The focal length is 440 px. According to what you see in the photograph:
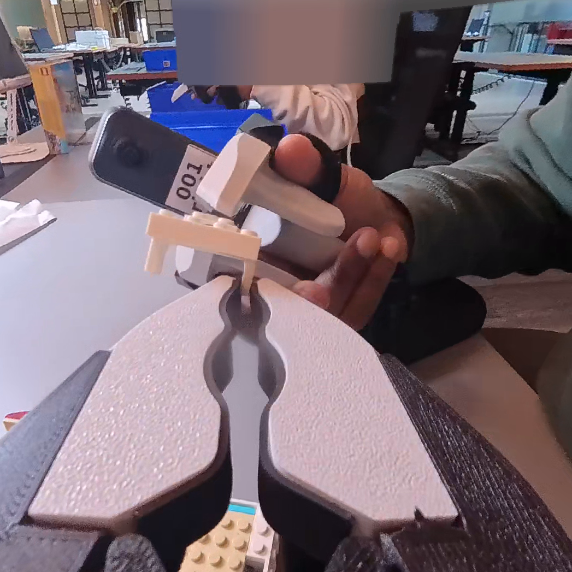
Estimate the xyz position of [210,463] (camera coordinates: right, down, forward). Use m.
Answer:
(-0.013, 0.029, 0.069)

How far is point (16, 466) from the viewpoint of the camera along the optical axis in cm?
6.5

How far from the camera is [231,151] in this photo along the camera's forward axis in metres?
0.161

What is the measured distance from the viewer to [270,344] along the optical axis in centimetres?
9.8

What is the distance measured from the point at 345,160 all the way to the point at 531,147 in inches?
29.34

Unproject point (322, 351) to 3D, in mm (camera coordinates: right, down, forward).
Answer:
(7, 14, 98)

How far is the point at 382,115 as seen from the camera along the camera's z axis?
108.8cm

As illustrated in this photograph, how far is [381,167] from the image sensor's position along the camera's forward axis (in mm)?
1102

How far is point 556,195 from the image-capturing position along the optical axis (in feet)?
1.186

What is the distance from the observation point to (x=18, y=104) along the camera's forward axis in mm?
1099

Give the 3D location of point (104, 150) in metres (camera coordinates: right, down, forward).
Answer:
(-0.106, -0.078, 0.248)

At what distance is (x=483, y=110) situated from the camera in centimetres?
402.5

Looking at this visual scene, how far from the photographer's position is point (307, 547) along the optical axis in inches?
2.80

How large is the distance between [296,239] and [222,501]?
0.508ft
